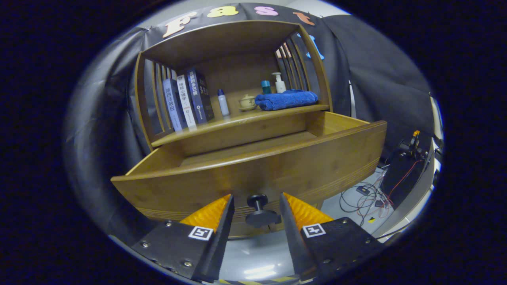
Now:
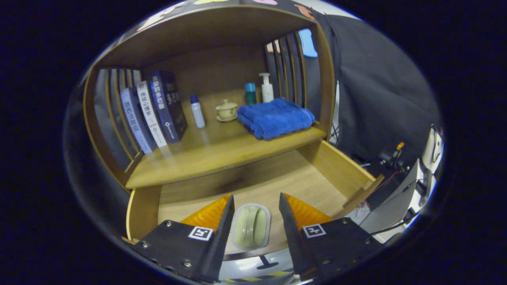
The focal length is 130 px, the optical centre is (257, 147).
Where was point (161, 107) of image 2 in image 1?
[194, 93]
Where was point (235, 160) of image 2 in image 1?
[247, 119]
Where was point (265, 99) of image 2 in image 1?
[279, 91]
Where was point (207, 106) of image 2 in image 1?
[231, 101]
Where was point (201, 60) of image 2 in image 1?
[225, 65]
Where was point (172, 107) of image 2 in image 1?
[203, 96]
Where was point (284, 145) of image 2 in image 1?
[289, 111]
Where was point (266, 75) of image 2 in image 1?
[278, 74]
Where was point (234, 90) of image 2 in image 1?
[253, 89]
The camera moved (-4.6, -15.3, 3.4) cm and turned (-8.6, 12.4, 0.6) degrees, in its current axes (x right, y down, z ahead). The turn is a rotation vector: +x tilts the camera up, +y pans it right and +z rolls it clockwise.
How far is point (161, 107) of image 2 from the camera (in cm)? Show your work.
Same point in image 1: (194, 93)
Lens distortion: too large to triangulate
Estimated depth ≈ 27.8 cm
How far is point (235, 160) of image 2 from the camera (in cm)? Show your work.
Same point in image 1: (247, 119)
Lens distortion: too large to triangulate
Estimated depth ≈ 24.5 cm
